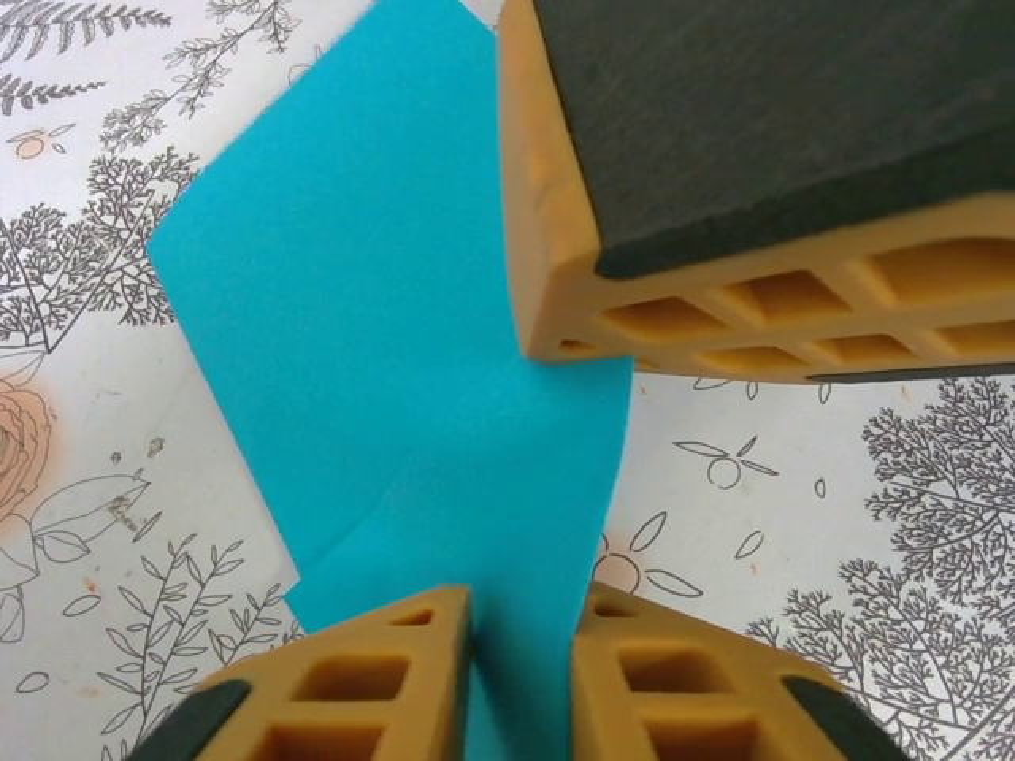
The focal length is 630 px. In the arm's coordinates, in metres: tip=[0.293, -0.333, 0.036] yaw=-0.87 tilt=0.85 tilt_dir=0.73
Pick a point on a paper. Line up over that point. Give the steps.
Paper: pixel (365, 319)
Going straight down, the gripper lands at: (513, 613)
Error right in the image ≈ -0.032 m
Error up in the image ≈ 0.063 m
Image right, in the arm's axes = (cos(yaw), sin(yaw)) = (cos(-0.87), sin(-0.87)) = (0.645, -0.764)
Image up, in the arm's axes = (-sin(yaw), cos(yaw)) = (0.764, 0.645)
Move = error right * image right + error up * image up = -0.032 * (0.645, -0.764) + 0.063 * (0.764, 0.645) = (0.027, 0.065) m
Goal = tip + move = (0.293, -0.333) + (0.027, 0.065) = (0.320, -0.268) m
Length of the move = sqrt(0.027^2 + 0.065^2) = 0.070 m
Lined up before moving (within 0.02 m)? 0.070 >= 0.02, so no
